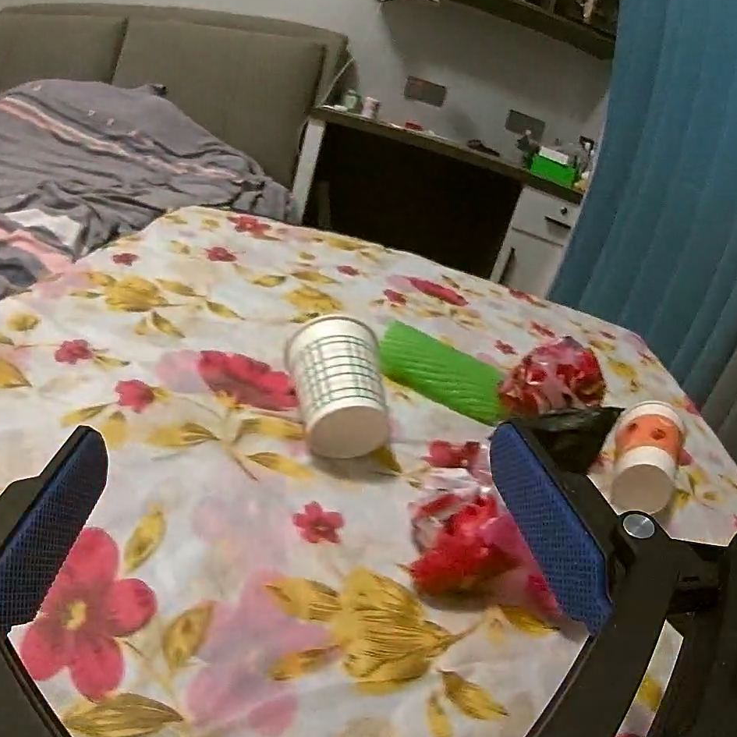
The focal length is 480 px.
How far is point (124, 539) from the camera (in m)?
0.20
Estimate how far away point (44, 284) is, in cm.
39.6
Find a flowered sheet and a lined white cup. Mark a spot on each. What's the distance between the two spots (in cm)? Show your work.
Flowered sheet: pixel (227, 644), depth ≈ 16.4 cm
Lined white cup: pixel (339, 385), depth ≈ 28.4 cm
Offset in the image plane ≈ 11.2 cm
Depth offset = 28.4 - 16.4 = 12.0 cm
Distance = √(offset in the image plane² + depth offset²) = √(11.2² + 12.0²) = 16.4 cm
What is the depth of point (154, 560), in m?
0.20
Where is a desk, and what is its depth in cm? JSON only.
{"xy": [422, 176], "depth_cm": 162.5}
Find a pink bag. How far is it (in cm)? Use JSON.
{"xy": [468, 549], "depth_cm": 19.8}
